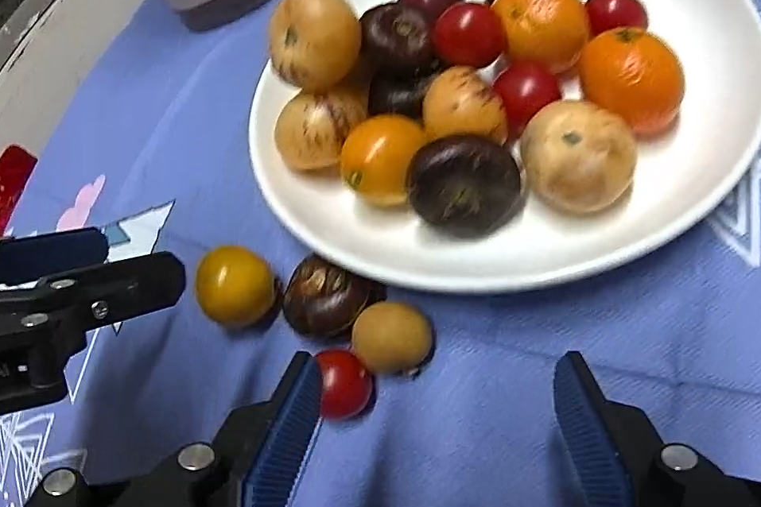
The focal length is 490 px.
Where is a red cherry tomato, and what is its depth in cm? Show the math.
Position in the image: (344, 379)
Edges: (342, 349), (348, 418)
Size in the image = sqrt((348 - 342)^2 + (418 - 349)^2) = 69 px
True size: about 2.6 cm
Distance = focal length * true size / size in the image = 490 * 2.6 / 69 = 18.5 cm
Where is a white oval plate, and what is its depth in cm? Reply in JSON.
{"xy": [697, 6], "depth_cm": 20.3}
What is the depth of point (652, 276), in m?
0.174
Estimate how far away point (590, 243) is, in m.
0.172
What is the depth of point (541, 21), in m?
0.190
